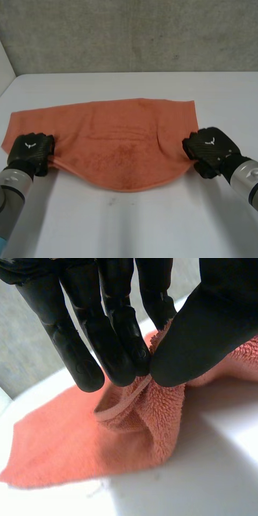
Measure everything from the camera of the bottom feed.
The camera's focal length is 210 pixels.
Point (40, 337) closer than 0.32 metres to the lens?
No

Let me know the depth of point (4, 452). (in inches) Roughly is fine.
14

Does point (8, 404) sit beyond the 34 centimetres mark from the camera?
Yes

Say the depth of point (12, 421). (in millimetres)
488

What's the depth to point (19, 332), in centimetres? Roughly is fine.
64

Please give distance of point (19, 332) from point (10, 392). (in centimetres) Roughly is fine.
19

